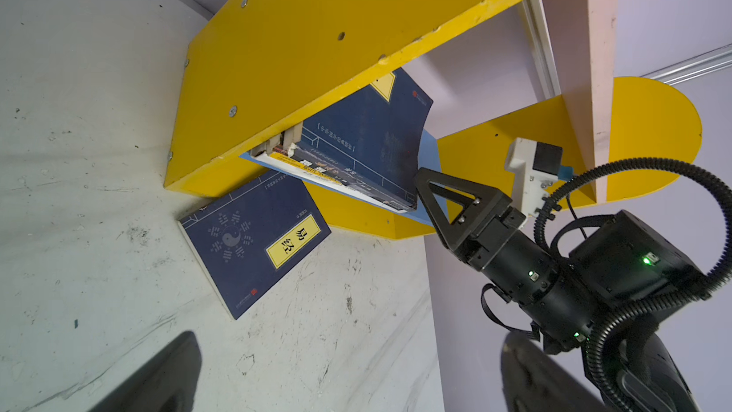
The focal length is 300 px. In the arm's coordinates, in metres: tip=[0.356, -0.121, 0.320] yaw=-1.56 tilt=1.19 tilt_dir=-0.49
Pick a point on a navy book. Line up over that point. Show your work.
Navy book: pixel (253, 233)
Spot straight below the gripper: (81, 352)
Gap right in the image ≈ 0.137 m
Gap up in the image ≈ 0.131 m
Image right, in the arm's axes = (cos(yaw), sin(yaw)) = (cos(-1.56), sin(-1.56)) = (0.011, -1.000)
Image up, in the arm's axes = (-sin(yaw), cos(yaw)) = (1.000, 0.011)
Move = gap right · image right + gap up · image up = 0.137 · (0.011, -1.000) + 0.131 · (1.000, 0.011) = (0.133, -0.136) m
Target = tip + move = (0.356, -0.121) + (0.133, -0.136) = (0.489, -0.257) m
Length of the move = √(0.133² + (-0.136)²) = 0.190 m
Already lined up (within 0.02 m)? 0.190 ≥ 0.02, so no
